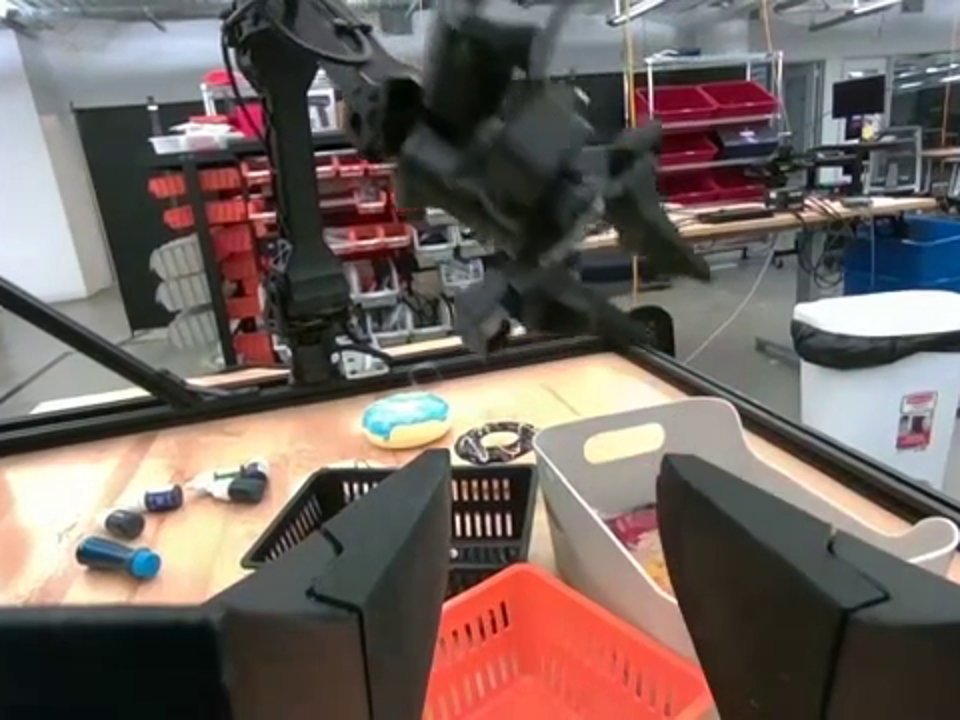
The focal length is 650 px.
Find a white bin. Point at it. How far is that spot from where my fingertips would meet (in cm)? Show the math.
Where the fingertips would meet: at (554, 476), depth ~ 10.9 cm
White bin: at (883, 343), depth ~ 155.0 cm
Forward = object depth - fingertip depth = 155.0 - 10.9 = 144.1 cm
Right of the fingertips ~ 93.1 cm
Down from the fingertips ~ -7.3 cm
Distance = sqrt(forward**2 + right**2 + down**2) = sqrt(144.1**2 + 93.1**2 + (-7.3)**2) = 171.7 cm
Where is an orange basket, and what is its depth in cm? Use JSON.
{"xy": [541, 659], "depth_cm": 29.5}
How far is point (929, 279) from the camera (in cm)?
265.6
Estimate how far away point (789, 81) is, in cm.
458.0
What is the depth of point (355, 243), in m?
2.258
